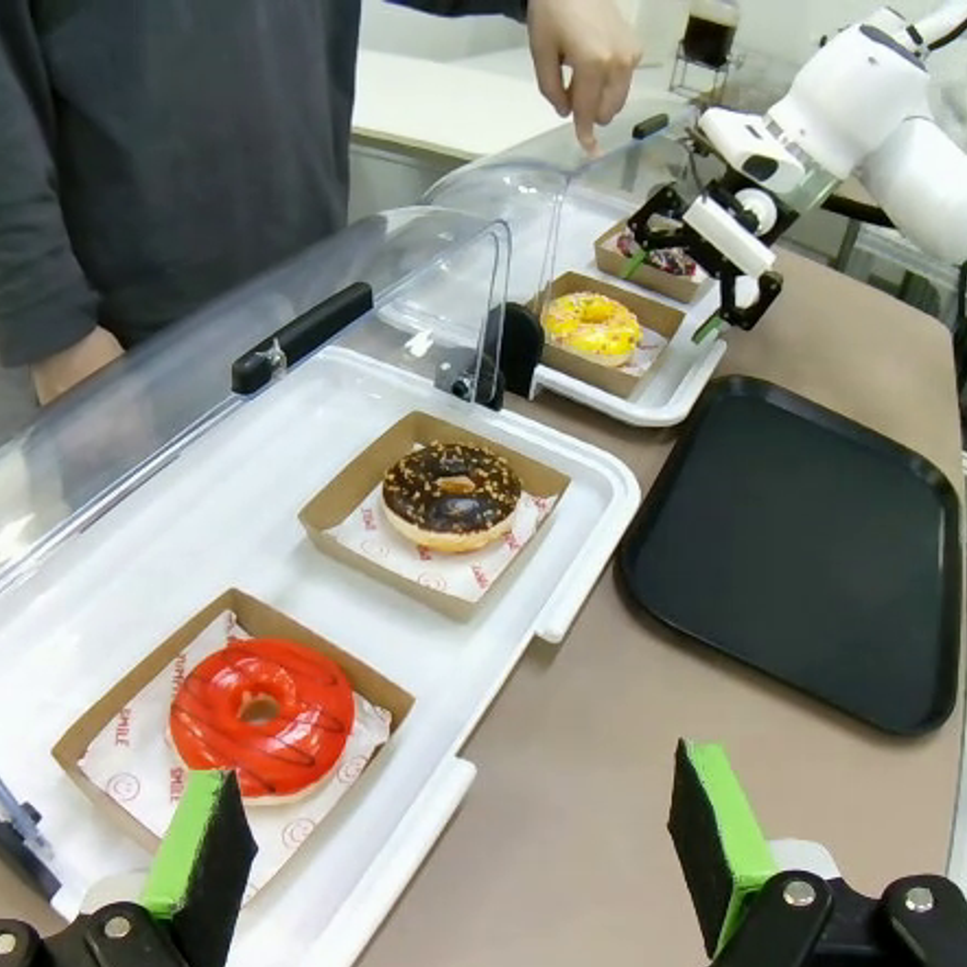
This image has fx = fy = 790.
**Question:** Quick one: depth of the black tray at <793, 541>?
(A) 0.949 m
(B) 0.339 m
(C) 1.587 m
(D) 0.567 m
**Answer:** D

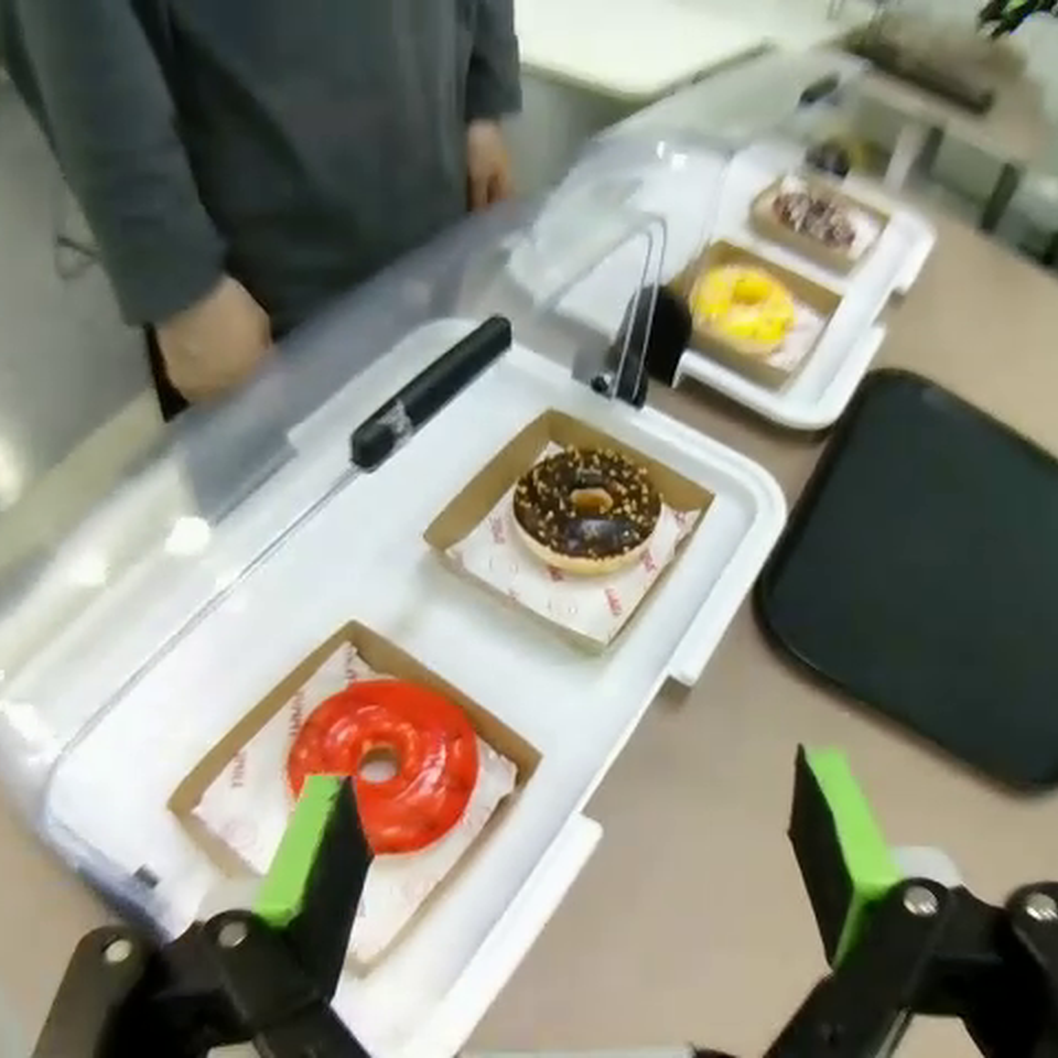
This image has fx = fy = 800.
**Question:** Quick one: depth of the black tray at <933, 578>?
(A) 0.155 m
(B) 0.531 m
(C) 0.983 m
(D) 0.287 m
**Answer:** B

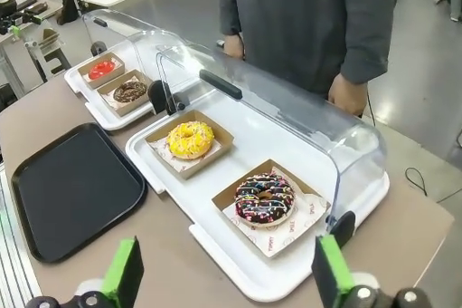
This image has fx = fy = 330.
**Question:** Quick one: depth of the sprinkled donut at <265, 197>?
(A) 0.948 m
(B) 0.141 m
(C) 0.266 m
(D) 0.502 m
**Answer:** D

